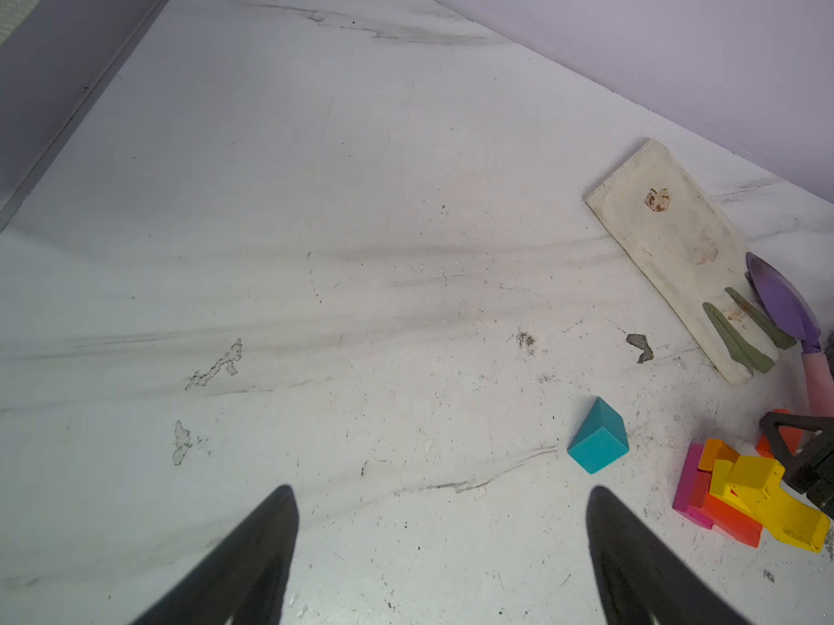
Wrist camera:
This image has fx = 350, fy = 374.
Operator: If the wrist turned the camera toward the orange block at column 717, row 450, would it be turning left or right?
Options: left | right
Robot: right
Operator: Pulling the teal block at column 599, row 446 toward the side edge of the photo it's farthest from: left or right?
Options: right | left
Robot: left
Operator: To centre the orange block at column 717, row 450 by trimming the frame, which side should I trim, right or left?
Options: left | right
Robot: left
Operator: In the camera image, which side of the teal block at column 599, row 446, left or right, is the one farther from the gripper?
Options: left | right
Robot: right
